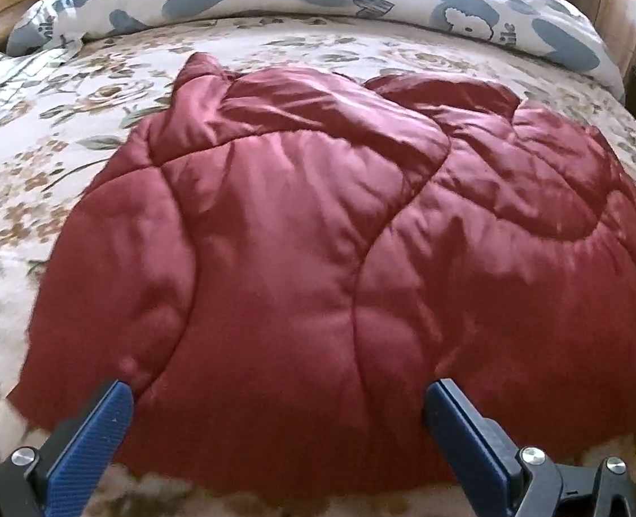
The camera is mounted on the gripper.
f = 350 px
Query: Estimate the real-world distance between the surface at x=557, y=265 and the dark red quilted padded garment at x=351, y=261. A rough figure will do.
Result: 4 inches
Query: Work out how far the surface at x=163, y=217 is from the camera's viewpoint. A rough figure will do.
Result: 6 inches
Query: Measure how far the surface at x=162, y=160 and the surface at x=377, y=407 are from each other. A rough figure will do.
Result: 6 inches
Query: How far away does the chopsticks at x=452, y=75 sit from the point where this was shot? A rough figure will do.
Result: I can't tell, because I don't see any chopsticks.
